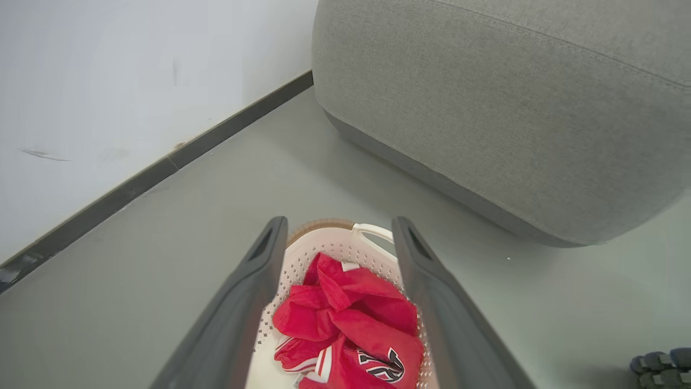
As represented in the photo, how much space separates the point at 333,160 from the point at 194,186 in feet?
1.055

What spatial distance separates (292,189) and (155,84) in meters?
0.328

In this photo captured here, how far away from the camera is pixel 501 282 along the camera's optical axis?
1.511 feet

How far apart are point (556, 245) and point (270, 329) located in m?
0.462

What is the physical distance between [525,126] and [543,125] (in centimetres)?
1.8

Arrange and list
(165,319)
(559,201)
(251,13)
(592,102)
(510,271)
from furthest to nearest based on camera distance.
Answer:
(251,13) > (510,271) > (165,319) > (559,201) > (592,102)

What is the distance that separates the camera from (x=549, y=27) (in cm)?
25.9

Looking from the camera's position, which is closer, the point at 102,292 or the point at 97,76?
the point at 97,76

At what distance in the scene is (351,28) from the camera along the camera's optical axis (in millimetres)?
383

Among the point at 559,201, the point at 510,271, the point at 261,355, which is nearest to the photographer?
the point at 559,201

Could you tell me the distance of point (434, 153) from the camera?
1.380ft

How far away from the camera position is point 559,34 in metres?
0.255

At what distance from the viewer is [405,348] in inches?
12.36

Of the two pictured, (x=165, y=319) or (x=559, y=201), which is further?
(x=165, y=319)

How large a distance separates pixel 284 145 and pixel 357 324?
47.9cm

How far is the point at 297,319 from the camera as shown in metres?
0.373

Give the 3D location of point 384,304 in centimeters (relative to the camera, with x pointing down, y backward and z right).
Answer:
(13.7, -36.4, 5.3)

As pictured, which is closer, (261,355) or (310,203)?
(261,355)

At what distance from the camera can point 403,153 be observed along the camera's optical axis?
1.559 ft

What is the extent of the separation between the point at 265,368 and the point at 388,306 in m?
0.203

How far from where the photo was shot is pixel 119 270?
474 millimetres

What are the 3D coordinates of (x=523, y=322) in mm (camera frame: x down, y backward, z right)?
(192, -424, 294)

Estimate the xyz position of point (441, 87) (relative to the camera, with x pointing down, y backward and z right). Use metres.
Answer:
(-0.158, -0.343, 0.127)
